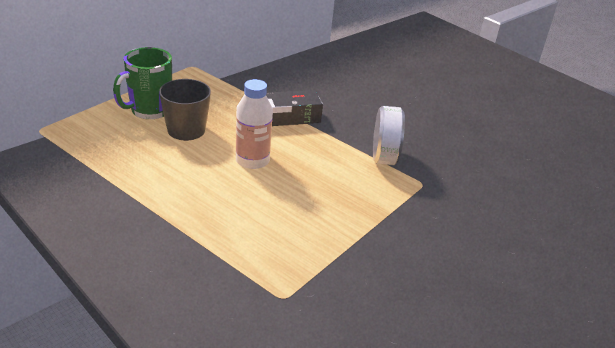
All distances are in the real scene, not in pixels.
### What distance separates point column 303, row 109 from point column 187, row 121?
roughly 7 in

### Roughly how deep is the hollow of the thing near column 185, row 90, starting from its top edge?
roughly 3 in

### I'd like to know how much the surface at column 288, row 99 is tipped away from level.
roughly 0°

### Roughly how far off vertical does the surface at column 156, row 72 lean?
roughly 1°

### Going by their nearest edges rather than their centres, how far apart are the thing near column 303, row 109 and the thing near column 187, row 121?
roughly 3 in

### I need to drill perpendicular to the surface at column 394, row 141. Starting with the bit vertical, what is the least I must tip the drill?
roughly 67°

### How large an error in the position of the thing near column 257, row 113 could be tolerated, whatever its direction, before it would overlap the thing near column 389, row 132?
roughly 6 in

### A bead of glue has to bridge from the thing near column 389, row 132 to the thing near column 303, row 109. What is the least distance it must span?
roughly 4 in

